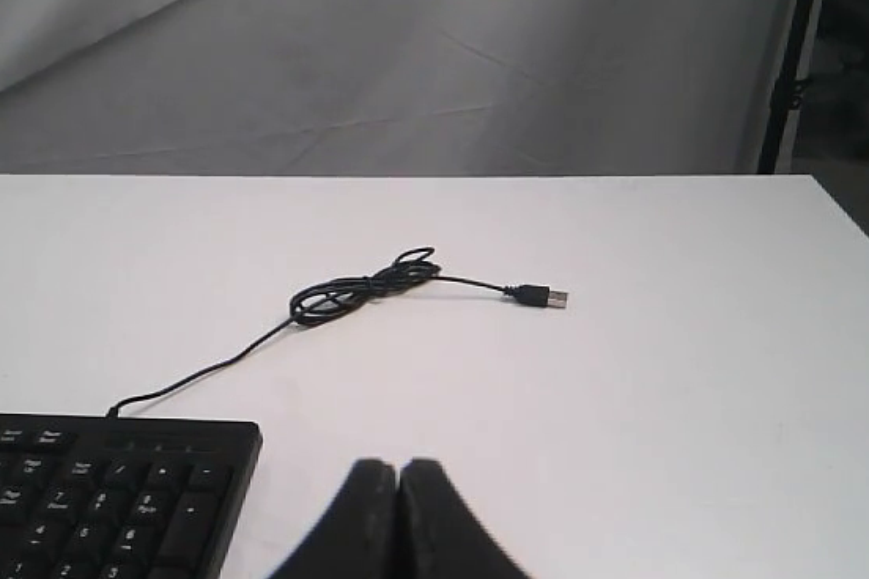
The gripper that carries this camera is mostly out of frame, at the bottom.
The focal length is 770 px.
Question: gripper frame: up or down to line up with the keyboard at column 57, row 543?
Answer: Shift down.

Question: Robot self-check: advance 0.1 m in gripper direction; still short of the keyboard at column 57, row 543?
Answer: Yes

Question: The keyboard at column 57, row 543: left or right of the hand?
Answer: For the keyboard at column 57, row 543, it's left.

